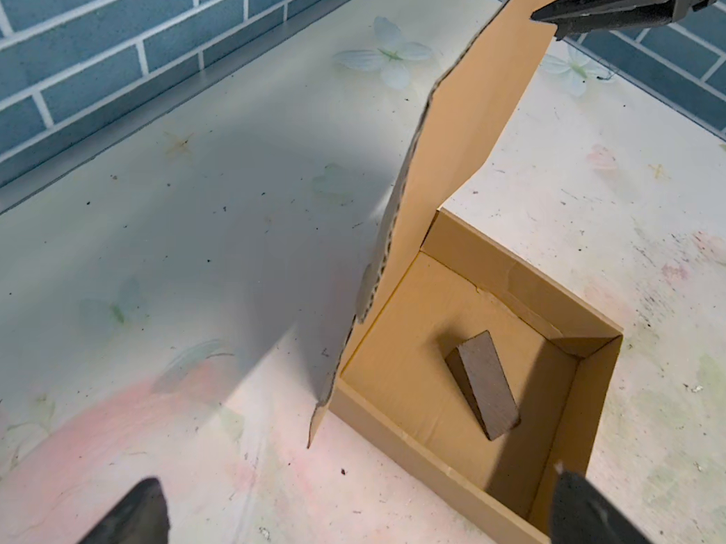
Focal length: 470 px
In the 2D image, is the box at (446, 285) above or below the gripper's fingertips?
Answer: above
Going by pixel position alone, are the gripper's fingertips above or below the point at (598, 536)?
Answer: above
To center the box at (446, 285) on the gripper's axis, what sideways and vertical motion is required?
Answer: right: 7.0 cm; down: 13.0 cm
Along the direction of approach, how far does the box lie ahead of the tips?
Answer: 25.1 cm
